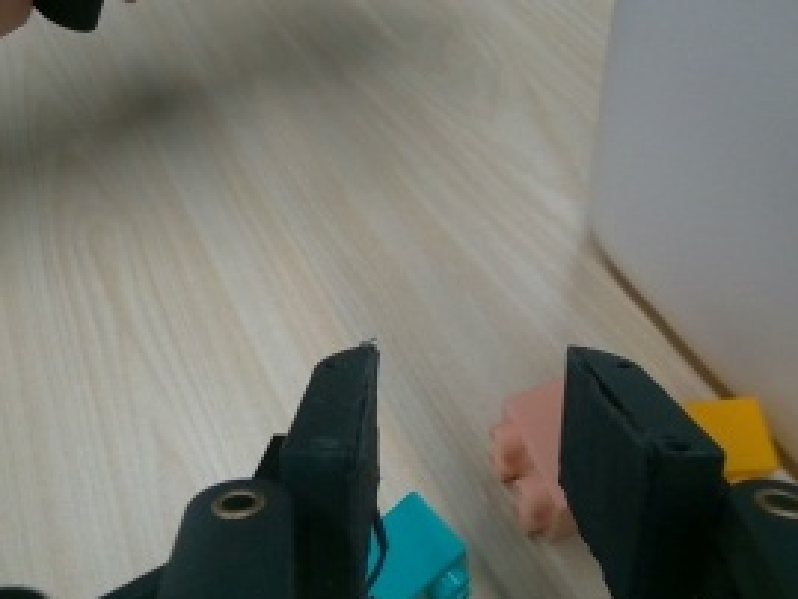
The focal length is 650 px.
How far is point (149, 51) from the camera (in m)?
0.313
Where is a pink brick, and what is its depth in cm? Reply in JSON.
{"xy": [529, 452], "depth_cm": 15.7}
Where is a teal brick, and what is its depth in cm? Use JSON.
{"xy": [422, 561], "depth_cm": 14.8}
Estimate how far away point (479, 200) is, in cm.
24.2
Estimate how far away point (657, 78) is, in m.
0.147
